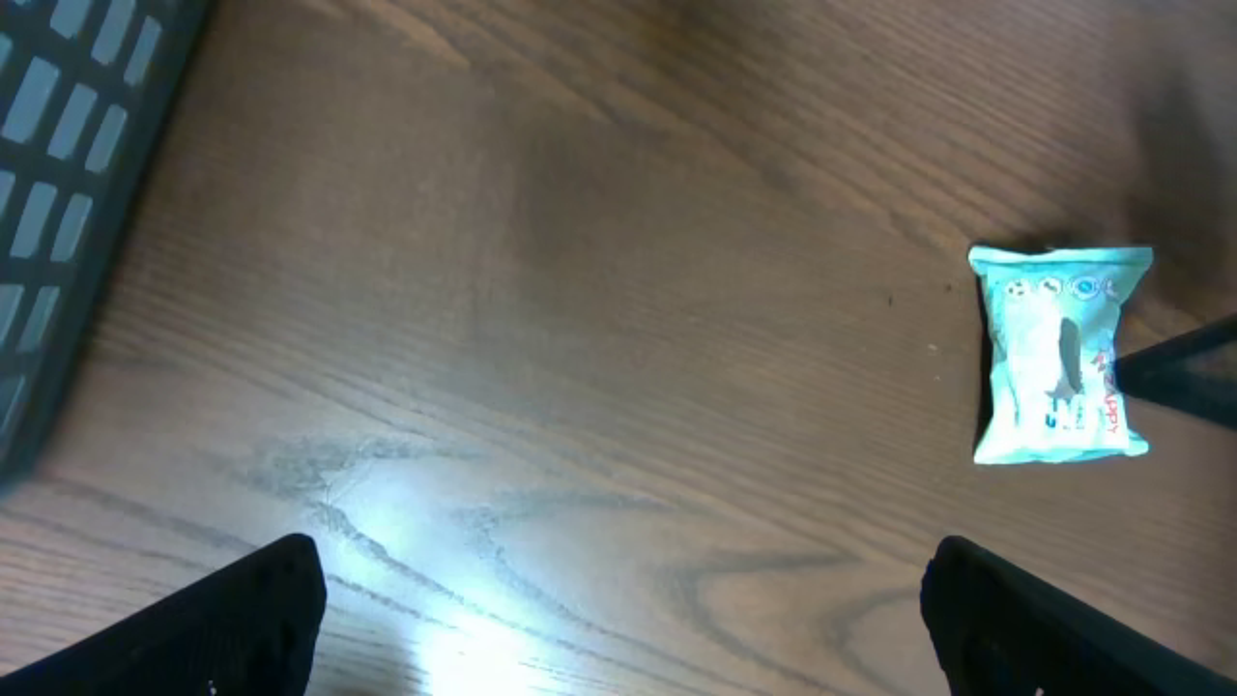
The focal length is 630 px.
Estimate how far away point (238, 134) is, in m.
0.292
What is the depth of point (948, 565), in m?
0.089
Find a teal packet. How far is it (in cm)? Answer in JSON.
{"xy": [1058, 290], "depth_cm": 35.7}
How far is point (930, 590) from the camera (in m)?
0.094
